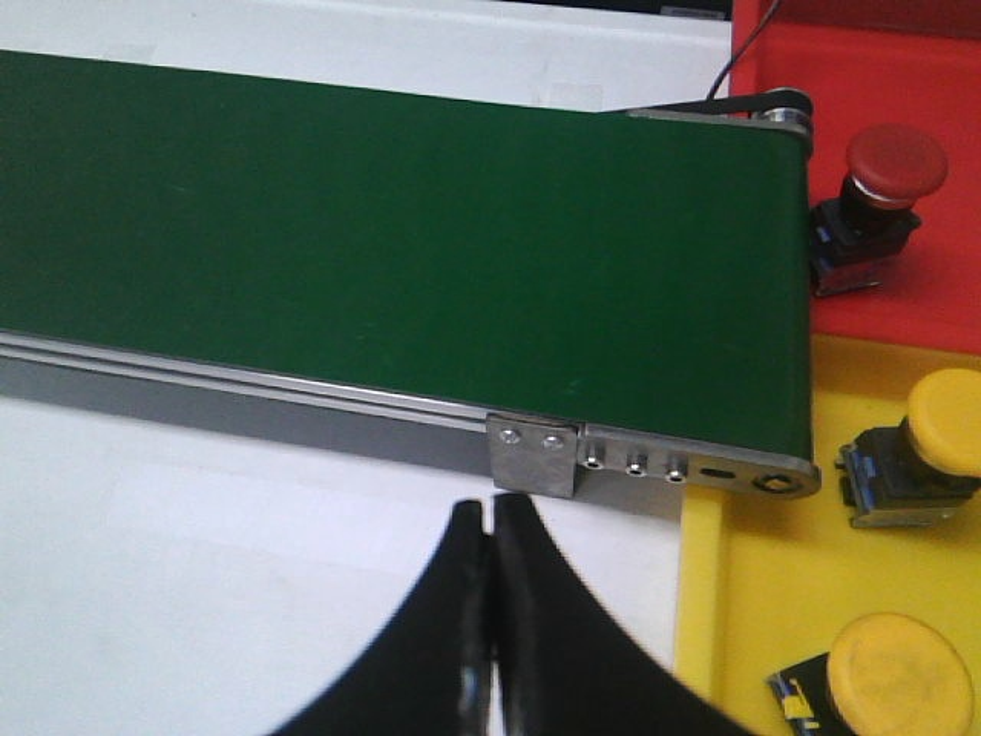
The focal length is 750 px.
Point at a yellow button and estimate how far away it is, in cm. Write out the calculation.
Pixel: (897, 675)
Edge pixels: (828, 674), (967, 674)
Apparent size = 967 - 828 = 139 px
Physical size ≈ 3.8 cm
Distance = focal length · physical size / apparent size = 750 · 3.8 / 139 = 20.5 cm
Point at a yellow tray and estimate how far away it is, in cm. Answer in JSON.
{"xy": [777, 574], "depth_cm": 30.0}
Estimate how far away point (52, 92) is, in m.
0.359
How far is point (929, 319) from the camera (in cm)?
35.4
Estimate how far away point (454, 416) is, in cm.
27.2
